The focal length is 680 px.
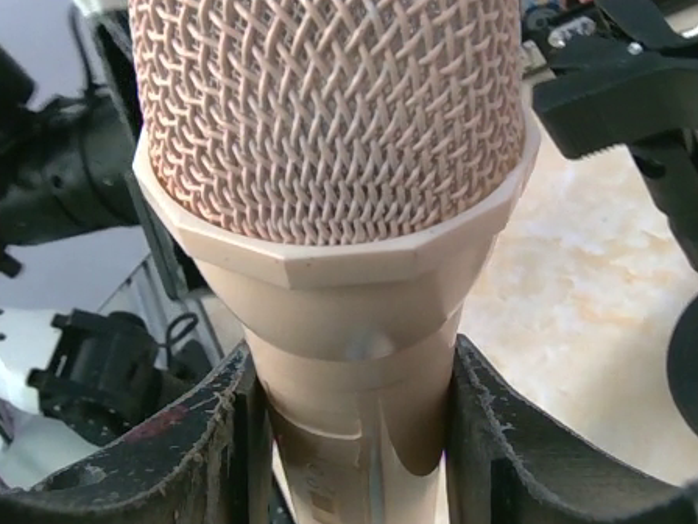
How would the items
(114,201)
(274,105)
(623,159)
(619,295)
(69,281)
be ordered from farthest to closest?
(69,281) > (623,159) > (619,295) > (114,201) > (274,105)

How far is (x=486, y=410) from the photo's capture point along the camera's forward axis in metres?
0.098

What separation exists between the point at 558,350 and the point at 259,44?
379mm

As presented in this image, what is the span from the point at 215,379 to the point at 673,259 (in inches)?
13.90

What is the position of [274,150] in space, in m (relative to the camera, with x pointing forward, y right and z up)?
(0.072, -0.008, 0.012)

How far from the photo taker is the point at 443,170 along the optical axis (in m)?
0.074

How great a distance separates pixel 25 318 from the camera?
1.648 feet

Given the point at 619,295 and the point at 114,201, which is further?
the point at 619,295

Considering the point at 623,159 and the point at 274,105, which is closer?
the point at 274,105

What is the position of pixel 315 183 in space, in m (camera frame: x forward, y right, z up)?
(0.073, -0.004, 0.008)

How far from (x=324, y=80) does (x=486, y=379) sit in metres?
0.062

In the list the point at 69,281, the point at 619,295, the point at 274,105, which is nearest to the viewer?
the point at 274,105

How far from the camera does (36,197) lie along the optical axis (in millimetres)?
298

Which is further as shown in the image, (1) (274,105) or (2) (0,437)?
(2) (0,437)

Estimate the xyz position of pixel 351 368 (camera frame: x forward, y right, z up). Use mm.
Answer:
(94, 0, -15)

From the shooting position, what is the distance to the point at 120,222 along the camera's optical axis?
300mm

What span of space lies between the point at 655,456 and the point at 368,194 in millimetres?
330

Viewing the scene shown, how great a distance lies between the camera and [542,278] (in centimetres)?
44.6

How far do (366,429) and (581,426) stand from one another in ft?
1.007

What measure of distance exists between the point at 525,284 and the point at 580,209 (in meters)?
0.064

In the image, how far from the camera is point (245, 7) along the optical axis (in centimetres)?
6.7

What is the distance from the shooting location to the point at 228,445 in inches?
3.57

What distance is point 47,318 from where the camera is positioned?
0.508m
